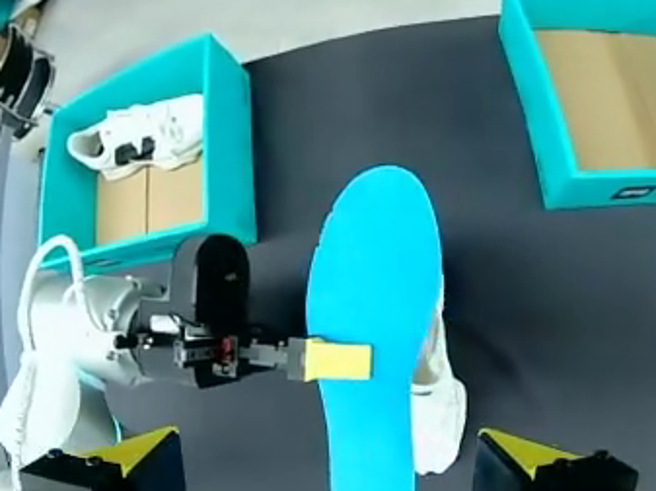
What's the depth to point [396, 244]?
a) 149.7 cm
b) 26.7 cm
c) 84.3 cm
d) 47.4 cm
b
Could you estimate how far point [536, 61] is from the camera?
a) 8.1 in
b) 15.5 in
b
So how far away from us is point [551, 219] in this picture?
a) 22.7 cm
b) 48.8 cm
b
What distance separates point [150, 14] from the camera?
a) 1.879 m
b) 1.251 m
a
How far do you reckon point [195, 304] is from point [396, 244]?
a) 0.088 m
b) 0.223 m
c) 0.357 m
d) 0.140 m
d
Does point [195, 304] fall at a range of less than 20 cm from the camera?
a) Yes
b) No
b
